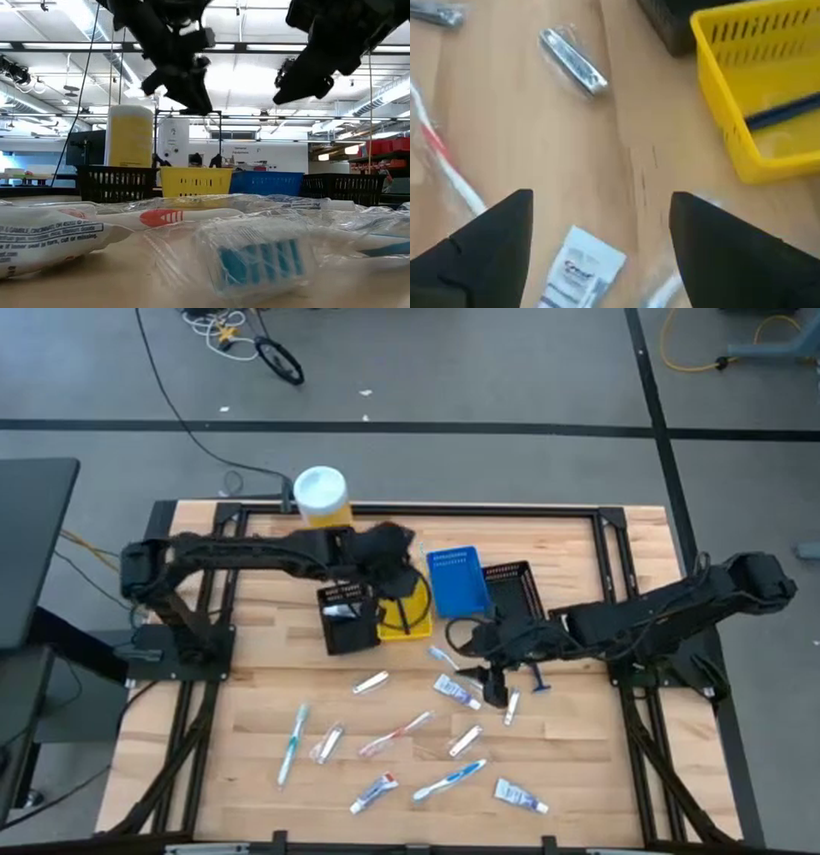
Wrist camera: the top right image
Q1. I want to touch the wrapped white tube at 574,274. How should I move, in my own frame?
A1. Left: 0.4 inches, then down: 3.8 inches, then forward: 3.5 inches

